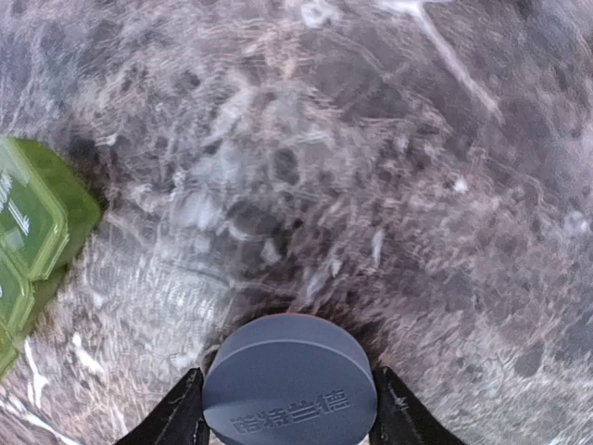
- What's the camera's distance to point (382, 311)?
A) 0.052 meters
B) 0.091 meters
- B
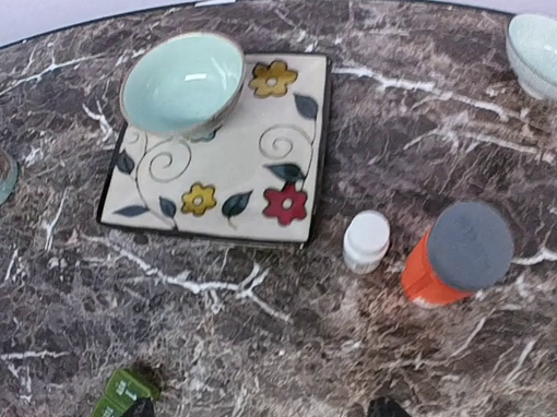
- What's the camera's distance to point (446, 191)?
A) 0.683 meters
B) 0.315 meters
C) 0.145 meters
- B
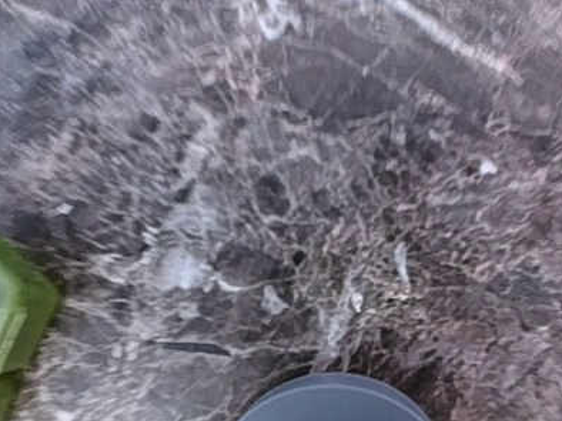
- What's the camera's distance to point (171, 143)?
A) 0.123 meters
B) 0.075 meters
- A
